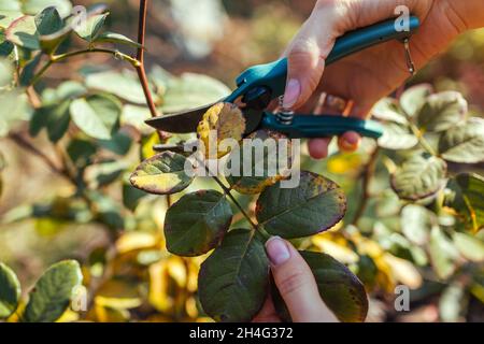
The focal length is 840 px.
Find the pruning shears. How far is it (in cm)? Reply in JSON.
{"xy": [275, 83], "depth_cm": 59.5}
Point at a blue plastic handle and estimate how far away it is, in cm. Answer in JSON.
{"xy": [339, 53], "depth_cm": 61.7}
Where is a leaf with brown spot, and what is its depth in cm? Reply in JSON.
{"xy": [332, 289], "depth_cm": 53.4}
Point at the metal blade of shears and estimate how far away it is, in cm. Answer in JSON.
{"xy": [180, 120], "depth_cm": 57.6}
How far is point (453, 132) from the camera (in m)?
0.65
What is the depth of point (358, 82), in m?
0.74
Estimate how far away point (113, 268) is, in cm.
76.9
